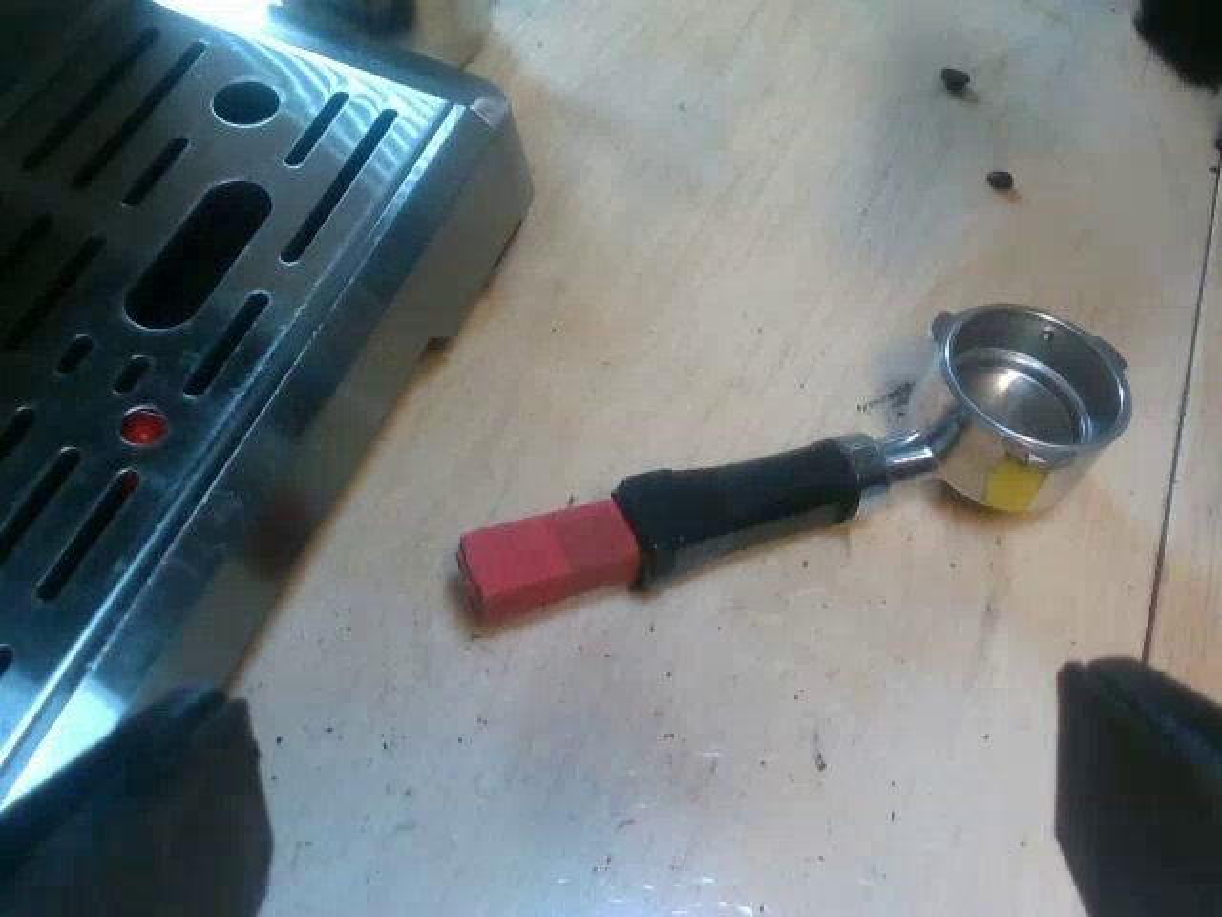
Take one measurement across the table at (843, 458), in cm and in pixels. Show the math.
Real size ≈ 26.0 cm
Edges: (371, 458), (1169, 458)
Size in pixels = 1169 - 371 = 798 px
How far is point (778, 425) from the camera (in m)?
0.38
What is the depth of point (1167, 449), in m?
0.39
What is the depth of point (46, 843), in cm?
8.5
